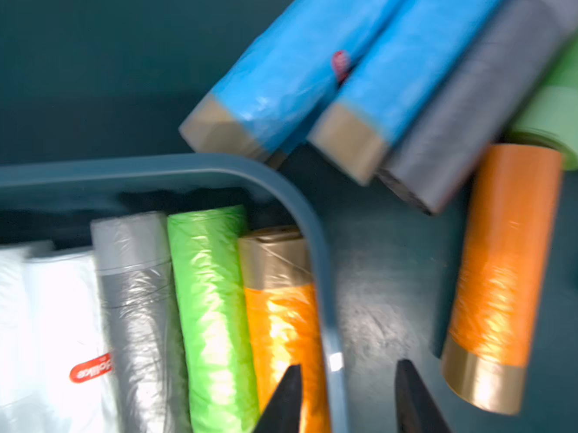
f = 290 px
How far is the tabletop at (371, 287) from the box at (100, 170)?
Straight line: 6.6 inches.

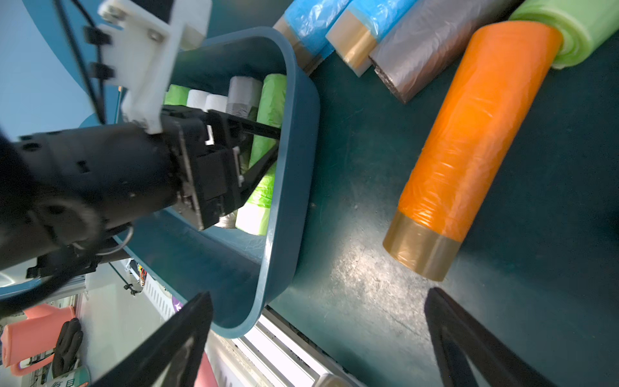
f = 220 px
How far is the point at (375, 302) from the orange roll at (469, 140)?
Straight line: 5.6 inches.

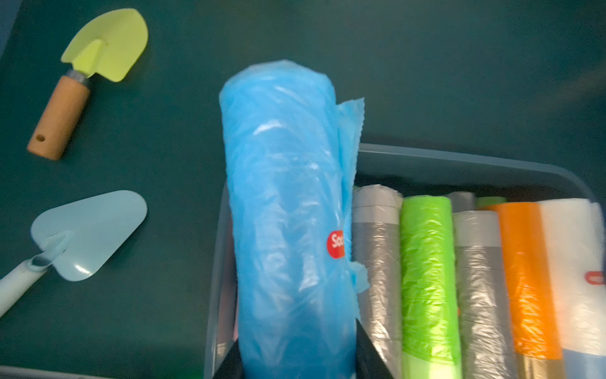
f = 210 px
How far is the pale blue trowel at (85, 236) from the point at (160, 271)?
Straight line: 2.9 inches.

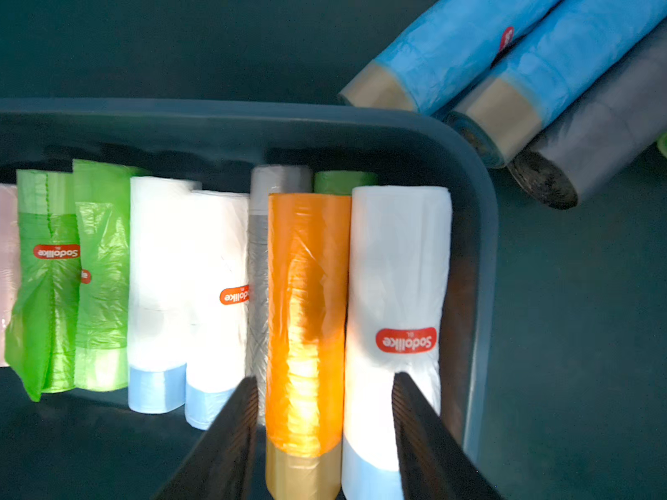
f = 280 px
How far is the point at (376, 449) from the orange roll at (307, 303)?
Straight line: 2.8 inches.

